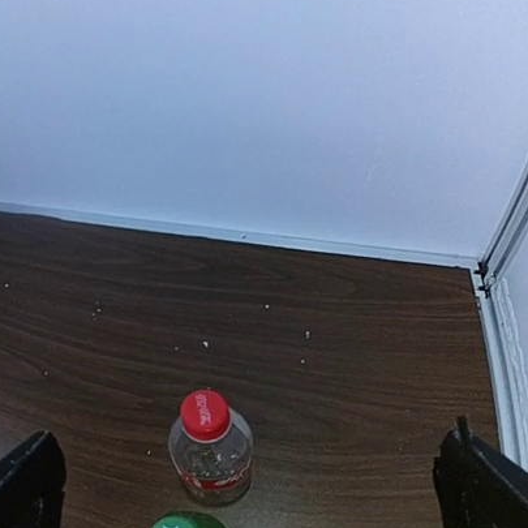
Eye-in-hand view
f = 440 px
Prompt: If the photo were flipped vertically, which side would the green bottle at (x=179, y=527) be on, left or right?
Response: left

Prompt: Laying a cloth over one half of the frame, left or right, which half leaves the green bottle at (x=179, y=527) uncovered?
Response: right

